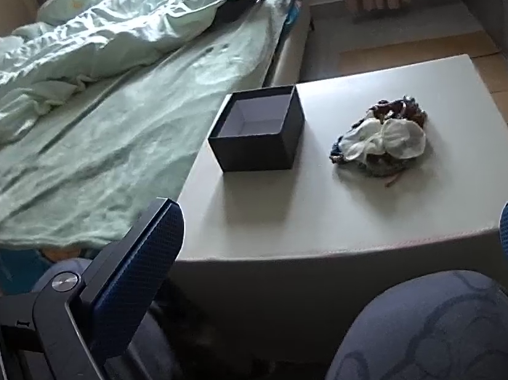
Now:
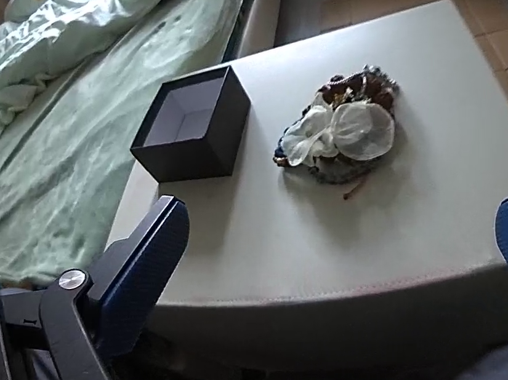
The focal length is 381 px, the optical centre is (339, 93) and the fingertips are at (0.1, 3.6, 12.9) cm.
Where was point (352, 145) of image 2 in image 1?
[395, 148]
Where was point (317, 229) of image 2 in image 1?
[365, 206]
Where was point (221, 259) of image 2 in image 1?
[285, 226]
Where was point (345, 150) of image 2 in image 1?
[390, 150]
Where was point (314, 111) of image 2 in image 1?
[368, 122]
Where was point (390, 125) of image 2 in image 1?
[423, 136]
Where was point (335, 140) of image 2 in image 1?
[383, 143]
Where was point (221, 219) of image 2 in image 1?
[284, 199]
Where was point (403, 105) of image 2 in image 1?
[429, 127]
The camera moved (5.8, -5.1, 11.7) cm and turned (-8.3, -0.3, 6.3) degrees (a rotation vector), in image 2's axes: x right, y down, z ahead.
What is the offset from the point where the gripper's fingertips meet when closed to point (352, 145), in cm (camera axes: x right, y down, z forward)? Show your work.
Same point in image 1: (395, 148)
Lens distortion: small
Corrected for the turn = (395, 148) rotated by (8.3, 0.3, -6.3) degrees = (399, 86)
Disparity in y = 86 − 145 = -59 px
Pixels from centre = 86 − 93 = -7 px
Depth = (focal length × move down − pixels from centre × move ahead) ÷ disparity = (381 × (-5.1) − (-7) × 11.7) ÷ (-59) = (-1943.1 − (-81.9)) ÷ (-59) = -1861.2 ÷ (-59) = 31.5 cm
Right of the camera = (x − centre x) × depth ÷ focal length = (352 − 339) × 31.5 ÷ 381 = 1.1 cm
Down from the camera = (y − centre y) × depth ÷ focal length = (145 − 93) × 31.5 ÷ 381 = 4.3 cm
Offset = (right, down, depth) − fingertips = (1.1, 4.3, 31.5) − (0.1, 3.6, 12.9) = (1.0, 0.7, 18.6) cm
Between the fingers? no
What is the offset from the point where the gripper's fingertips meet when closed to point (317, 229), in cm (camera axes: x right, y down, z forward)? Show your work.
Same point in image 1: (365, 206)
Lens distortion: small
Corrected for the turn = (365, 206) rotated by (8.3, 0.3, -6.3) degrees = (375, 145)
Disparity in y = 145 − 229 = -84 px
Pixels from centre = 145 − 93 = 52 px
Depth = (focal length × move down − pixels from centre × move ahead) ÷ disparity = (381 × (-5.1) − 52 × 11.7) ÷ (-84) = (-1943.1 − 608.4) ÷ (-84) = -2551.5 ÷ (-84) = 30.4 cm
Right of the camera ≈ -1.9 cm
Down from the camera ≈ 11.4 cm
Offset = (right, down, depth) − fingertips = (-1.9, 11.4, 30.4) − (0.1, 3.6, 12.9) = (-2.0, 7.8, 17.5) cm
Between the fingers? no
